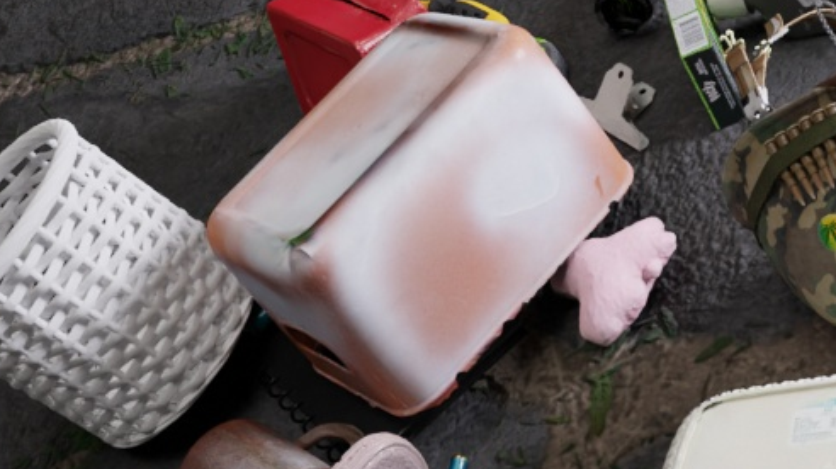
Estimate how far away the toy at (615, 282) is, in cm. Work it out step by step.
Edges: (658, 218), (580, 335)
Real size ≈ 10.1 cm
Size in pixels = sqrt((658 - 580)^2 + (335 - 218)^2) = 141 px
Focal length ≈ 1560 px
Distance from the camera = focal length * real size / size in pixels = 1560 * 10.1 / 141 = 111.7 cm
